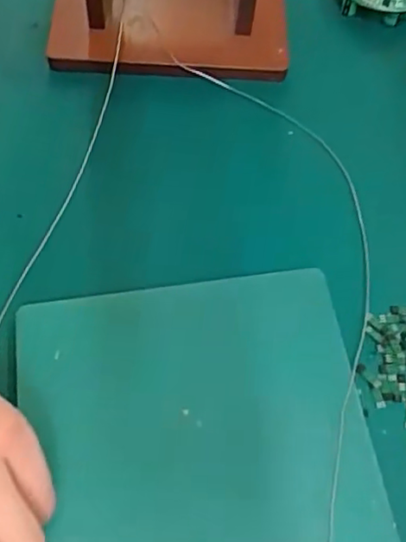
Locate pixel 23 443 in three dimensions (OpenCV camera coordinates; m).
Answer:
(-0.065, 0.062, 0.222)

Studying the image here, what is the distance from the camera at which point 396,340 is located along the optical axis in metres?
0.287

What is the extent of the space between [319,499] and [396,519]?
3.5cm

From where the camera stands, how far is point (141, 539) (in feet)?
0.798

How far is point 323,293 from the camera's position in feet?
0.935

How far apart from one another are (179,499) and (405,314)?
0.135m

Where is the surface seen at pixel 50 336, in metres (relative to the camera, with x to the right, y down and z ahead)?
(-0.069, 0.029, 0.274)

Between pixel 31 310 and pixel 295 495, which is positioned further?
pixel 31 310

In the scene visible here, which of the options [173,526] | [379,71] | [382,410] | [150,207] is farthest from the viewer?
[379,71]

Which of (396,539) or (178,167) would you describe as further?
(178,167)

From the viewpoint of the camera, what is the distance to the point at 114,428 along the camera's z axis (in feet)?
0.855

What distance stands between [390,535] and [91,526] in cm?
11.9

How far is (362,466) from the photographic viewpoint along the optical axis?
25.9 centimetres

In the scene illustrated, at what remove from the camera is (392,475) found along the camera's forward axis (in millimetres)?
264

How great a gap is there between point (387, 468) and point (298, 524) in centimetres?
4.8

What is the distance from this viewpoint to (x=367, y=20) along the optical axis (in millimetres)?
375

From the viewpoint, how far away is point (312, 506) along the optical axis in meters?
0.248

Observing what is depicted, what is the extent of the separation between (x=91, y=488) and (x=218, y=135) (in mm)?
200

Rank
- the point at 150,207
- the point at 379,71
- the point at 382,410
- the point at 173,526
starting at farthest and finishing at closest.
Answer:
the point at 379,71
the point at 150,207
the point at 382,410
the point at 173,526

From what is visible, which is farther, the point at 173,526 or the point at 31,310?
the point at 31,310

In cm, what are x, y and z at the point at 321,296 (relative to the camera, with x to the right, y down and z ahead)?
(5.5, 1.2, 28.4)

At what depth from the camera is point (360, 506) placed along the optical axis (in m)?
0.253

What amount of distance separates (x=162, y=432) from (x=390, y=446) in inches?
3.87
